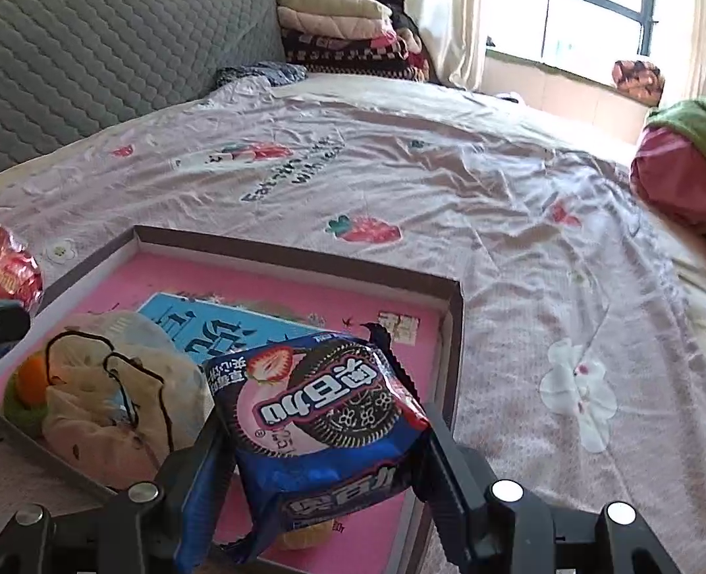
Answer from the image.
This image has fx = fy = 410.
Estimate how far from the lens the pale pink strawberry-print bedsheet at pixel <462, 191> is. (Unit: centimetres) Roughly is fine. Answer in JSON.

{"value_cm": 53}

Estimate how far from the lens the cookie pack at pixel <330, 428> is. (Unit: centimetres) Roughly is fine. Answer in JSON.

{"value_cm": 10}

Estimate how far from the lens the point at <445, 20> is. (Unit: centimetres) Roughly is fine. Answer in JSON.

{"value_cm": 204}

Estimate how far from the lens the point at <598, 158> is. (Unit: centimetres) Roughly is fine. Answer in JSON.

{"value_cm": 71}

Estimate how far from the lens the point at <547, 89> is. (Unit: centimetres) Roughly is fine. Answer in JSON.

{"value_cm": 227}

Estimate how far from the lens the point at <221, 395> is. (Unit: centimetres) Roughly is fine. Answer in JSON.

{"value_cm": 10}

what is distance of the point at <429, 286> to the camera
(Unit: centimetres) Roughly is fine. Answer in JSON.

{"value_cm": 30}

